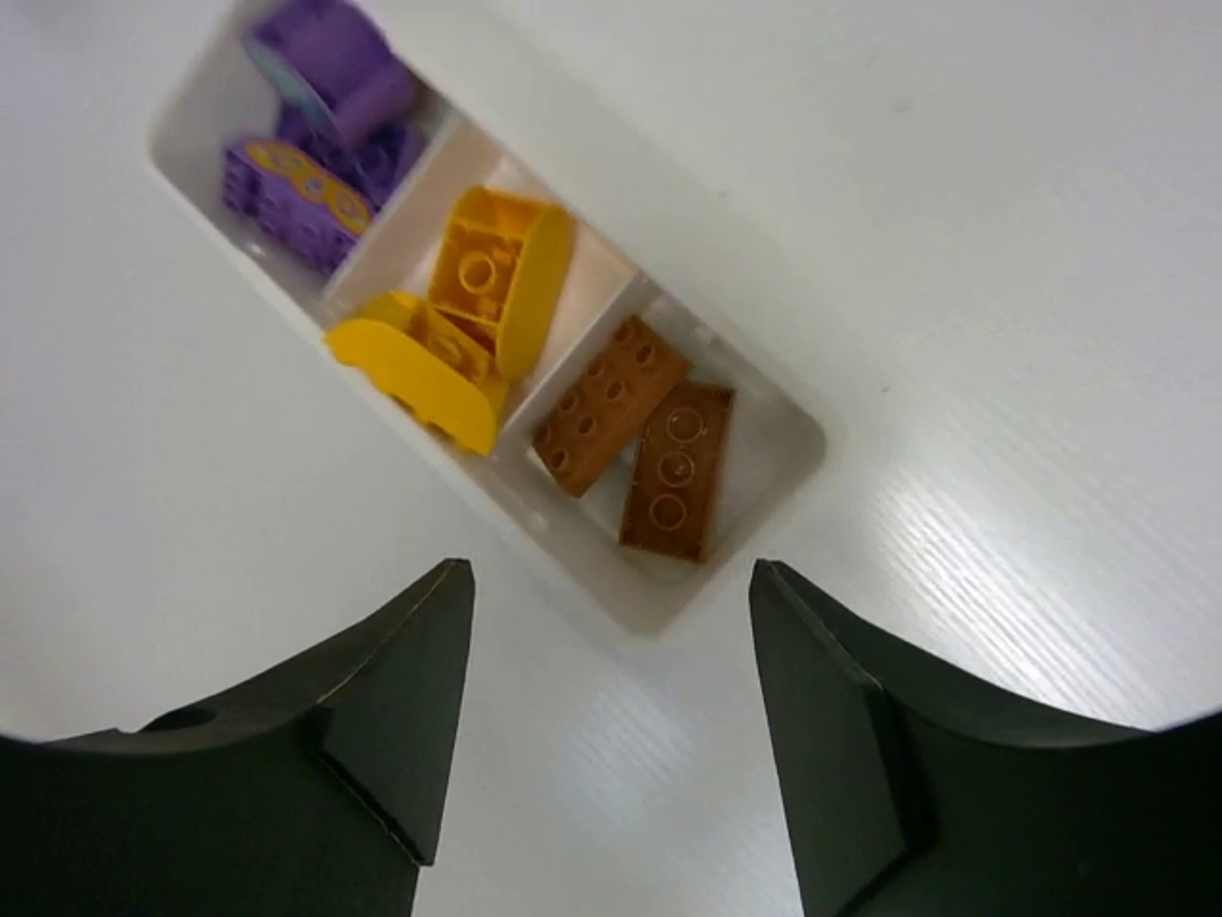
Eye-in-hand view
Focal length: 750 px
Should a gripper that must stay clear of the yellow curved lego located at <413, 354> avoid moving right from the brown lego located at <638, 367>, as seen by the camera?
no
If this photo were rotated 180 degrees, would the yellow curved lego located at <413, 354> end up to the right or left of the brown lego located at <638, 367>?
right
